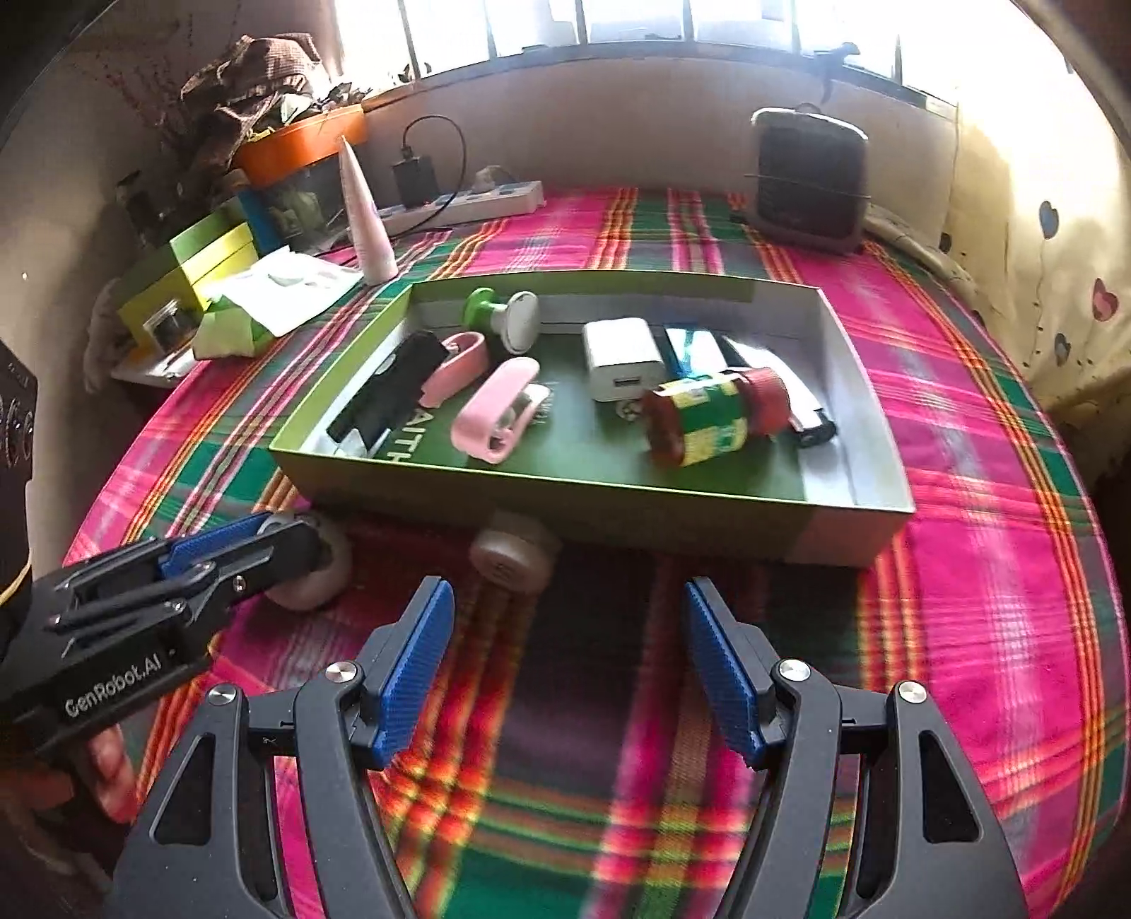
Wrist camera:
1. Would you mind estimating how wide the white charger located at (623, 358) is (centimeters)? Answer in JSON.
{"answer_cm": 3.4}
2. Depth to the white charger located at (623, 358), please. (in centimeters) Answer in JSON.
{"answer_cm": 18.2}
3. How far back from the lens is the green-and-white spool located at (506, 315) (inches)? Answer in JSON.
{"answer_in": 8.0}
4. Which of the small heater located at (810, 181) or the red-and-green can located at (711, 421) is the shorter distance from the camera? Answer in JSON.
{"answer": "red-and-green can"}
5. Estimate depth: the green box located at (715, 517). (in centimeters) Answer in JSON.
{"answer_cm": 12.1}
